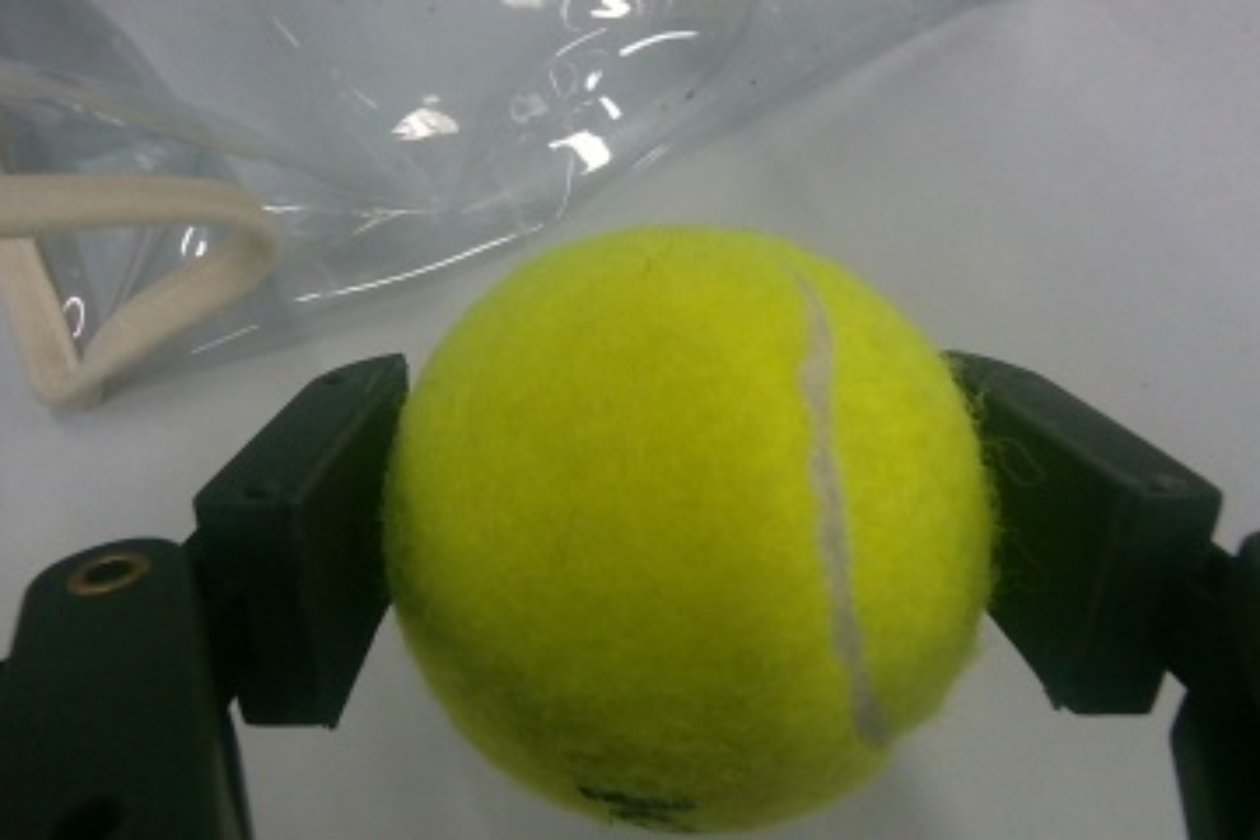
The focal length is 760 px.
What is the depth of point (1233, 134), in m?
0.170
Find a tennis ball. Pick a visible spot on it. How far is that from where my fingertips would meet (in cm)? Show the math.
Where the fingertips would meet: pixel (674, 464), depth ≈ 11.2 cm
Tennis ball: pixel (691, 512), depth ≈ 6.4 cm
Ahead = object depth - fingertip depth = 6.4 - 11.2 = -4.8 cm
Right of the fingertips ≈ -0.2 cm
Down from the fingertips ≈ 0.1 cm
Distance = √(ahead² + right² + down²) = √((-4.8)² + (-0.2)² + 0.1²) = 4.8 cm
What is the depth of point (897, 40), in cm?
18.3
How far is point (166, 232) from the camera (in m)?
0.176
